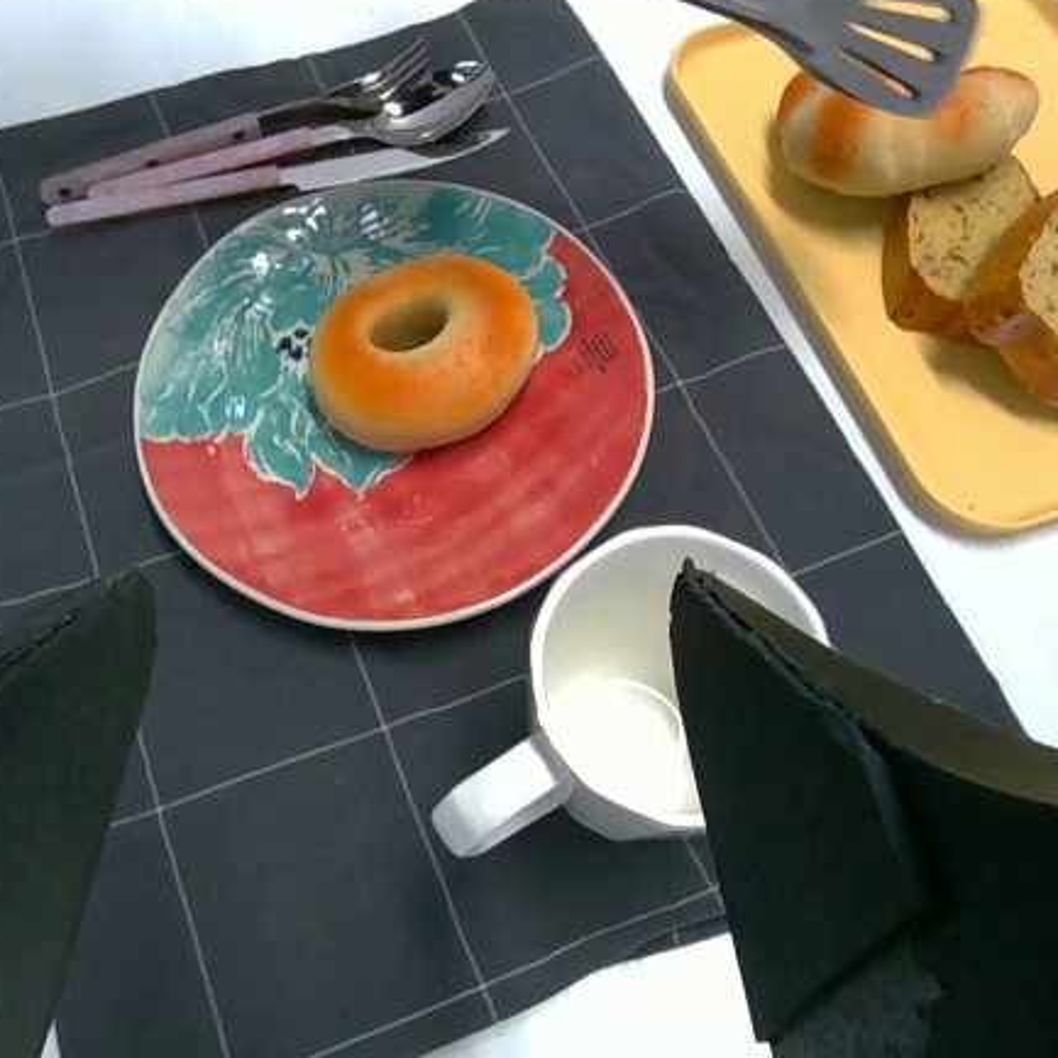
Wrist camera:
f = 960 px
Prompt: If a tool sweeps the bagel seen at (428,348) leftward in the camera image, does the bagel get closer to the mug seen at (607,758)?
Response: no

Prompt: If the mug were pushed toward the right edge of the photo, would it get horizontally farther from the bagel?
Response: yes

